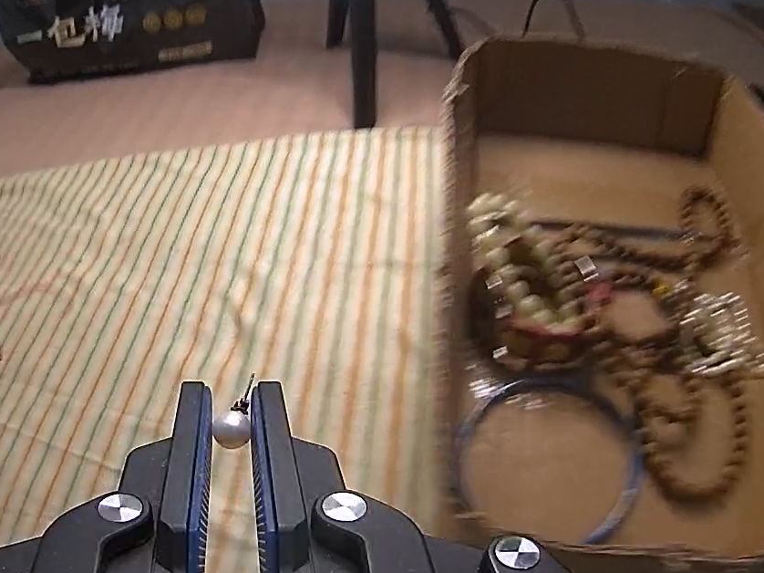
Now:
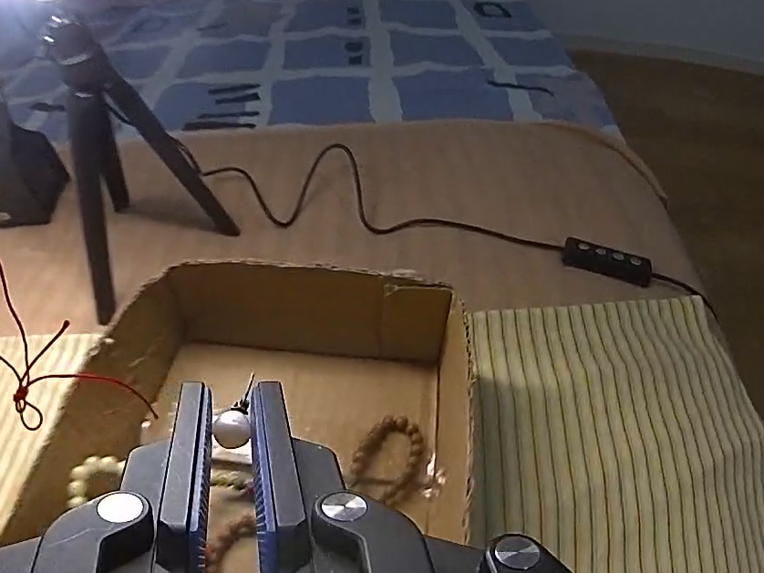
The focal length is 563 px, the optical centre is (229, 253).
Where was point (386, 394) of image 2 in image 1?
[678, 174]
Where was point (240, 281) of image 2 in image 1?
[548, 59]
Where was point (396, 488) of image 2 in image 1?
[718, 243]
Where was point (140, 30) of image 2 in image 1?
out of view
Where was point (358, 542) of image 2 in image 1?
on the gripper
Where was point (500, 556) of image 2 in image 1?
on the gripper
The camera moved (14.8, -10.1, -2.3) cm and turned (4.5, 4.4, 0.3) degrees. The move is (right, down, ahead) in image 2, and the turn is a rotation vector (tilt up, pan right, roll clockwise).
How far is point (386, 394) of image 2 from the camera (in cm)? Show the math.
Same point in image 1: (678, 174)
Lens distortion: too large to triangulate
Depth by eye ≈ 28.7 cm
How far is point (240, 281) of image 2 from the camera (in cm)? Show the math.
Same point in image 1: (548, 59)
Lens distortion: too large to triangulate
Depth by eye ≈ 30.3 cm
